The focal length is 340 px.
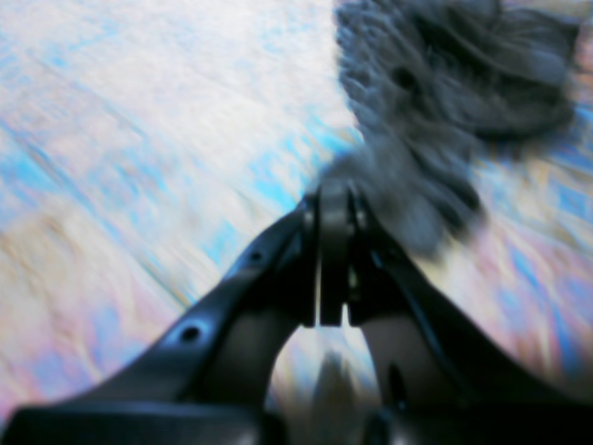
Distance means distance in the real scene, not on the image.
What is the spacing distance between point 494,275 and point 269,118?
0.216 m

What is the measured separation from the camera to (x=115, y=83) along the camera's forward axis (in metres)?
0.356

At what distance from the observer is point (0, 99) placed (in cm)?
35.3

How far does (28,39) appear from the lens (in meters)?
0.457

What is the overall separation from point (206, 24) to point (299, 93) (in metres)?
0.211

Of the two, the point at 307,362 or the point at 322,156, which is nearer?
the point at 307,362

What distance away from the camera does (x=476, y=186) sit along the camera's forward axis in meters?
0.222

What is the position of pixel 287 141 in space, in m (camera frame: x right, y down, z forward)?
(-0.006, -0.065, 0.274)

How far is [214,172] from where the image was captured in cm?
25.9

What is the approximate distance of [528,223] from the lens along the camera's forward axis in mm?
204

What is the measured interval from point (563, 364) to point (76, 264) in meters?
0.285

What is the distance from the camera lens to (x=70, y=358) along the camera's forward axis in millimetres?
192

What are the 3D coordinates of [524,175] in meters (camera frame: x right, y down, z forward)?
(0.167, -0.034, 0.229)

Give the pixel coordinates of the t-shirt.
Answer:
(450, 93)

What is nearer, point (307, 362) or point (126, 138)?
point (307, 362)

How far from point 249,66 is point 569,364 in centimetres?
36.4

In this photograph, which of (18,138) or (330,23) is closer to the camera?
(18,138)

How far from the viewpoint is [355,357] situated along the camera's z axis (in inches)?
7.31
